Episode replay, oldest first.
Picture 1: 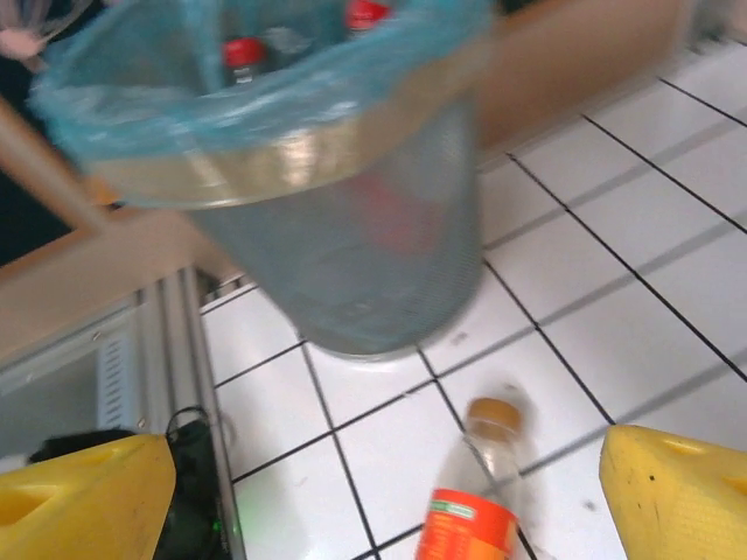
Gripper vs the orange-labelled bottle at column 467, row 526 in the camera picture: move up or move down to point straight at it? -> Down.
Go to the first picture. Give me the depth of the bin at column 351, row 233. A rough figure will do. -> 276 millimetres.
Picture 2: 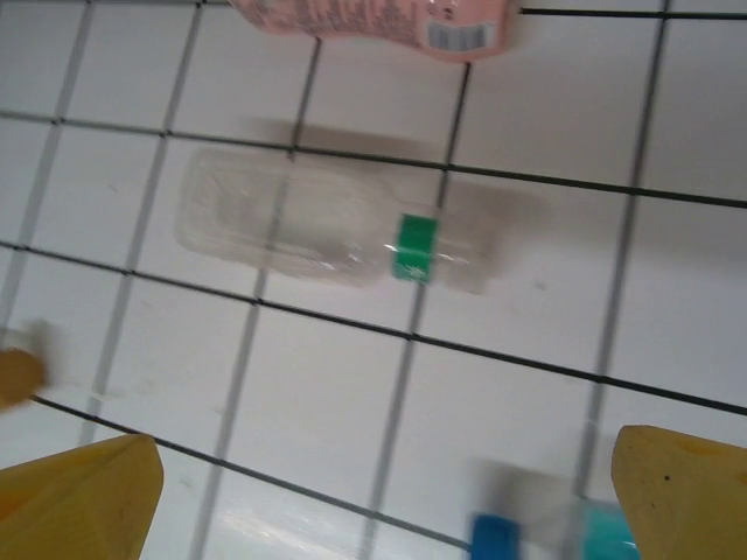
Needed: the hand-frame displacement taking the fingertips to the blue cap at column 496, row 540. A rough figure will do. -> Right 52 millimetres / down 118 millimetres / forward 62 millimetres.
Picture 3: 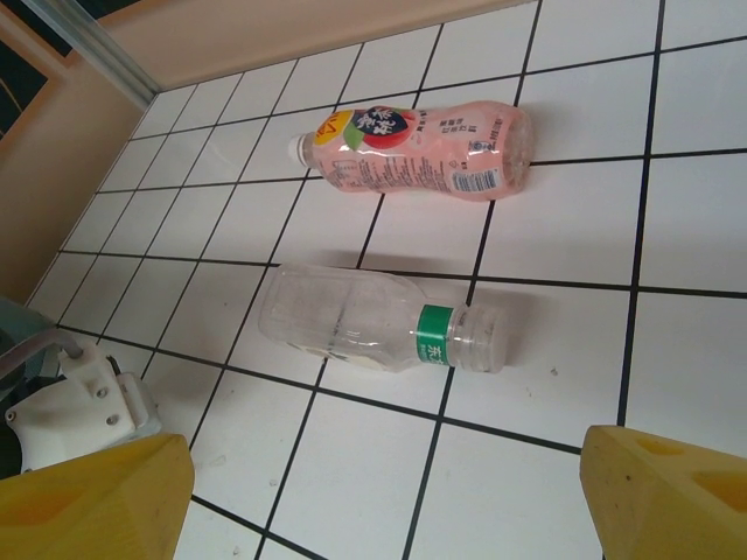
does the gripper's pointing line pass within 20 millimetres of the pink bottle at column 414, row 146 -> No.
